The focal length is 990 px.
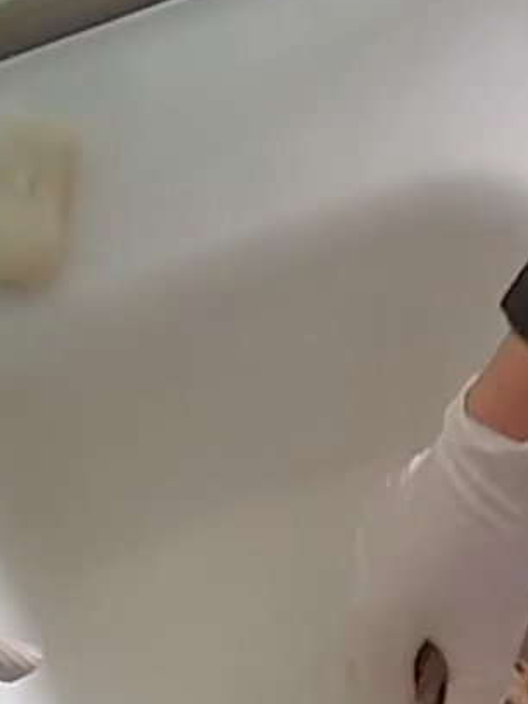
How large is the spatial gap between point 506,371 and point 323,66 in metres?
0.224

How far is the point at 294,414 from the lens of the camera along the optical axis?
0.532 m

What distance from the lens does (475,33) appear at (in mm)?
516

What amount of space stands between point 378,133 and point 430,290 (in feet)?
0.271

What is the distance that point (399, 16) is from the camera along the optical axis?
0.520 metres

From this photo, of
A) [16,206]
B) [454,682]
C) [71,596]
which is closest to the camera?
[454,682]

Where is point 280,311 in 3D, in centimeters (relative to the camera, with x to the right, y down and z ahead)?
(0.8, -2.0, 50.3)

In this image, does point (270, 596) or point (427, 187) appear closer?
point (427, 187)

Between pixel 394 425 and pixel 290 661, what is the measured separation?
144 millimetres

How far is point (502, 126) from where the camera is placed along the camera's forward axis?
1.638 feet

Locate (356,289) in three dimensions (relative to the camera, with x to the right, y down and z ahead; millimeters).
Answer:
(46, -31, 502)

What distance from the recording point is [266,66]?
0.517m

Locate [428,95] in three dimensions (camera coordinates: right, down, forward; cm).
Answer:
(8.2, -12.8, 50.9)

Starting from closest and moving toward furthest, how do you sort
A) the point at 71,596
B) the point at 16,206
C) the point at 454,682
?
the point at 454,682 → the point at 16,206 → the point at 71,596

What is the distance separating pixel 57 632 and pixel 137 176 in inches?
9.26

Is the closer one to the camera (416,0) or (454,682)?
(454,682)

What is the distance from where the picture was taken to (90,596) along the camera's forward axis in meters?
0.515

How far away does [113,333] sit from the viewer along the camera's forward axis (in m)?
0.486

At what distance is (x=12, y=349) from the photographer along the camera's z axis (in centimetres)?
46.6

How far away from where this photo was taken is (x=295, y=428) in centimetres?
53.5

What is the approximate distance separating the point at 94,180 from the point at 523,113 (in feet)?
0.698

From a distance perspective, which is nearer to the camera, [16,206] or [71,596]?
[16,206]

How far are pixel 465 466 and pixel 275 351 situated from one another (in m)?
0.174
